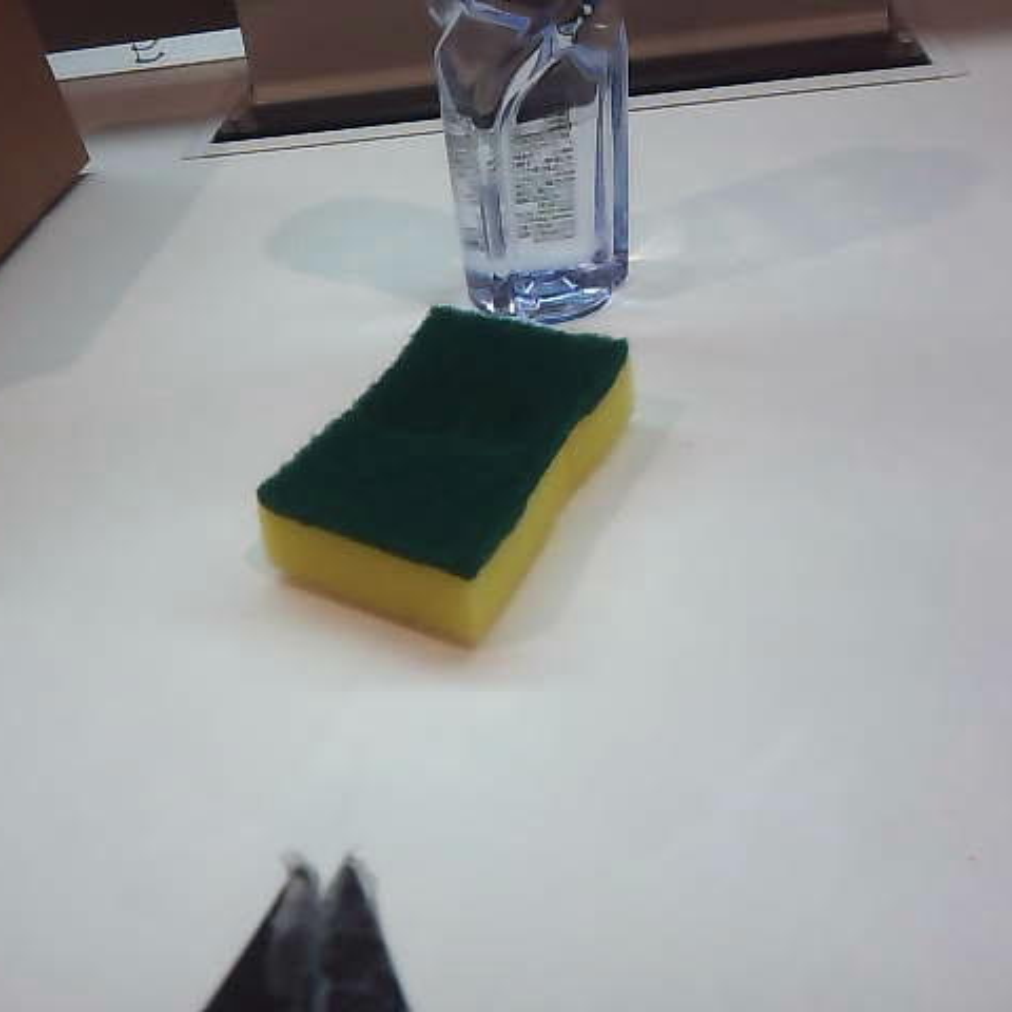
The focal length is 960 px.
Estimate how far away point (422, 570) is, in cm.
23.8
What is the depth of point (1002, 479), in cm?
26.2
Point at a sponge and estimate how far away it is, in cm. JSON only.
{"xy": [450, 464], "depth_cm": 25.9}
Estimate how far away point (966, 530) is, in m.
0.251
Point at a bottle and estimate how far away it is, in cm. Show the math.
Pixel: (530, 157)
Endpoints: (448, 163), (628, 159)
Apparent size = sqrt((628 - 448)**2 + (163 - 159)**2) = 180 px
Actual size ~ 6.1 cm
Distance = focal length * actual size / apparent size = 960 * 6.1 / 180 = 32.5 cm
